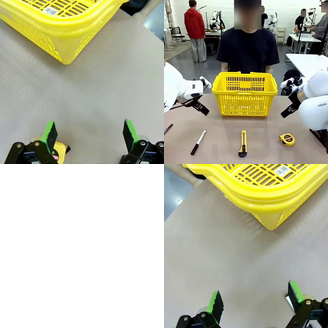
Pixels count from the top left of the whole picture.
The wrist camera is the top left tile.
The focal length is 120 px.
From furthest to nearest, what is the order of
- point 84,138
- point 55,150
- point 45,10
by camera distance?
point 45,10
point 84,138
point 55,150

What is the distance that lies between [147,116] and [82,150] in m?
0.167

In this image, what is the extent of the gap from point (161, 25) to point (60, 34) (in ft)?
6.771

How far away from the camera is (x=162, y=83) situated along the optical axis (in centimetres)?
27.9

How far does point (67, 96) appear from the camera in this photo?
25.3 centimetres

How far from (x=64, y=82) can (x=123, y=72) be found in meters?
0.134

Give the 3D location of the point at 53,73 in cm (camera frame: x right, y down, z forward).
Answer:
(-6.1, -1.7, 26.0)

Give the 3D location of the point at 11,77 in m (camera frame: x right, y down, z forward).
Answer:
(-0.160, -0.010, 0.251)

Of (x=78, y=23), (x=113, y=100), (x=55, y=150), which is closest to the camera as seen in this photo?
(x=78, y=23)

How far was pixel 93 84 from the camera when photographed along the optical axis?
0.263 m

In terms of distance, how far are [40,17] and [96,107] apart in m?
0.211

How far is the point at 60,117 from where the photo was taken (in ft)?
0.797

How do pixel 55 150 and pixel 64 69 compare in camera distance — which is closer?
pixel 55 150

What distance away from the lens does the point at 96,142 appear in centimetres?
23.8

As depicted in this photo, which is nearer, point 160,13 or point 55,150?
point 55,150

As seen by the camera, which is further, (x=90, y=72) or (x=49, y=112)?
(x=90, y=72)

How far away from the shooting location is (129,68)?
27.7 centimetres

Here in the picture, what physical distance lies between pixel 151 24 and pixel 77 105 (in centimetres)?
183.3

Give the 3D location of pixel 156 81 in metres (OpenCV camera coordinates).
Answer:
(0.189, -0.002, 0.278)

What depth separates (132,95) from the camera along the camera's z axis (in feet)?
0.870

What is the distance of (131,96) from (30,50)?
256 mm

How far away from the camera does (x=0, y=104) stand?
236mm

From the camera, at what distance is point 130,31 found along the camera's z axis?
30.0cm
